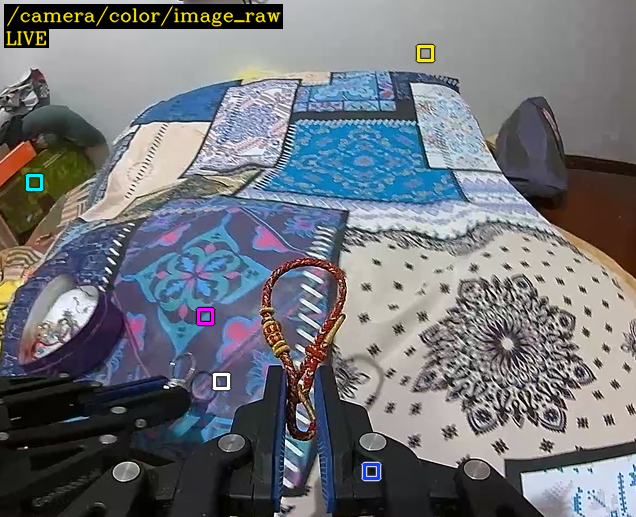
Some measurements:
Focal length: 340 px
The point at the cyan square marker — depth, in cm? 112.2
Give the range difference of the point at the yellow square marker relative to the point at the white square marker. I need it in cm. 92.9
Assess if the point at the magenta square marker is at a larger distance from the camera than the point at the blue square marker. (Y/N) Y
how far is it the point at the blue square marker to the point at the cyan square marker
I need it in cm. 173.8
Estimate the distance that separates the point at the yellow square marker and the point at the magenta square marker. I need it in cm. 135.6
